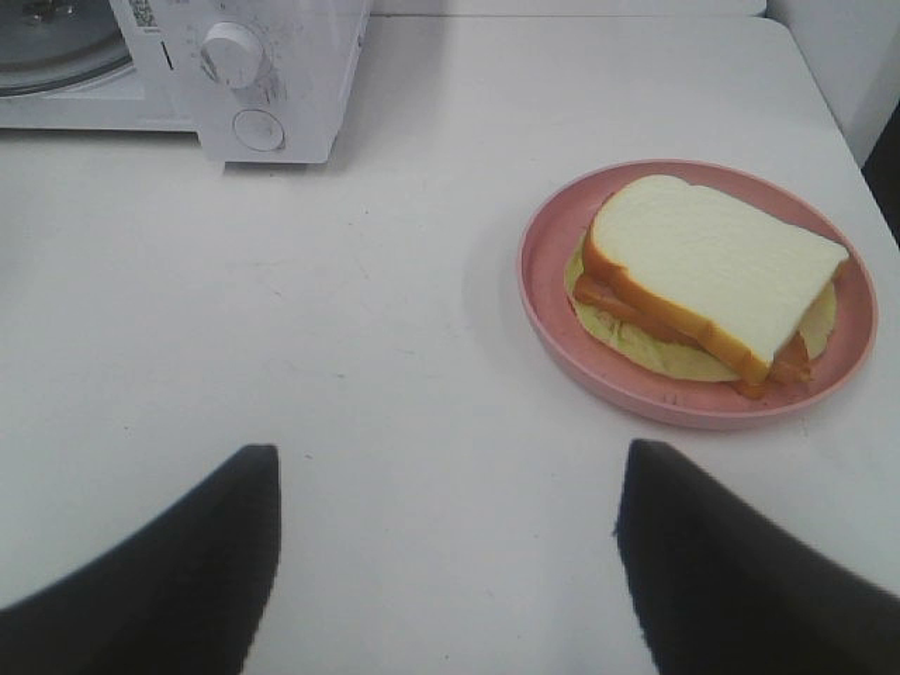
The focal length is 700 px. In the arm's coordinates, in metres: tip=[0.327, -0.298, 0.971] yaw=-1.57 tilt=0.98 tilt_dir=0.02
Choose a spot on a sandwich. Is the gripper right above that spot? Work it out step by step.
Sandwich: at (702, 267)
Where the gripper would land: below the picture
Gap right in the picture: about 0.141 m
Gap up in the picture: about 0.202 m
Picture right, in the arm's axes = (cos(yaw), sin(yaw)) = (cos(-1.57), sin(-1.57)) = (0.001, -1.000)
Picture up, in the arm's axes = (-sin(yaw), cos(yaw)) = (1.000, 0.001)
Move = gap right * picture right + gap up * picture up = 0.141 * (0.001, -1.000) + 0.202 * (1.000, 0.001) = (0.202, -0.141) m
Goal = tip + move = (0.327, -0.298) + (0.202, -0.141) = (0.529, -0.439) m
Length of the move = sqrt(0.202^2 + (-0.141)^2) = 0.246 m
Lined up (within 0.02 m)? 0.246 >= 0.02, so no
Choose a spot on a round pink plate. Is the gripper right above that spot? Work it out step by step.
Round pink plate: at (550, 331)
Where the gripper would land: below the picture
Gap right in the picture: about 0.061 m
Gap up in the picture: about 0.191 m
Picture right, in the arm's axes = (cos(yaw), sin(yaw)) = (cos(-1.57), sin(-1.57)) = (0.001, -1.000)
Picture up, in the arm's axes = (-sin(yaw), cos(yaw)) = (1.000, 0.001)
Move = gap right * picture right + gap up * picture up = 0.061 * (0.001, -1.000) + 0.191 * (1.000, 0.001) = (0.191, -0.061) m
Goal = tip + move = (0.327, -0.298) + (0.191, -0.061) = (0.518, -0.359) m
Length of the move = sqrt(0.191^2 + (-0.061)^2) = 0.201 m
Lined up (within 0.02 m)? 0.201 >= 0.02, so no
